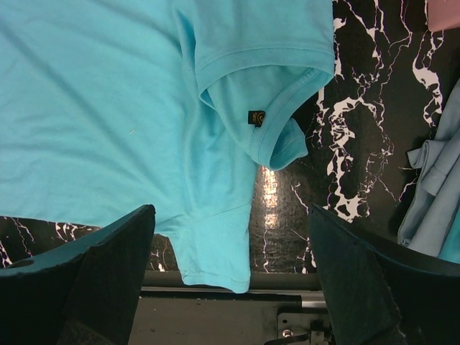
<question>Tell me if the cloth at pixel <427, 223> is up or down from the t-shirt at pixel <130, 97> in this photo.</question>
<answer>down</answer>
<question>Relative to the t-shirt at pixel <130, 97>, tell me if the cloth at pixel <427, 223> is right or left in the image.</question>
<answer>right</answer>
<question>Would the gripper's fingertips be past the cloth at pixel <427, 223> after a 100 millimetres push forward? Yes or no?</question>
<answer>yes</answer>
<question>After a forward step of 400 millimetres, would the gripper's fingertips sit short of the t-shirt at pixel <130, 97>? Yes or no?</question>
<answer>no</answer>
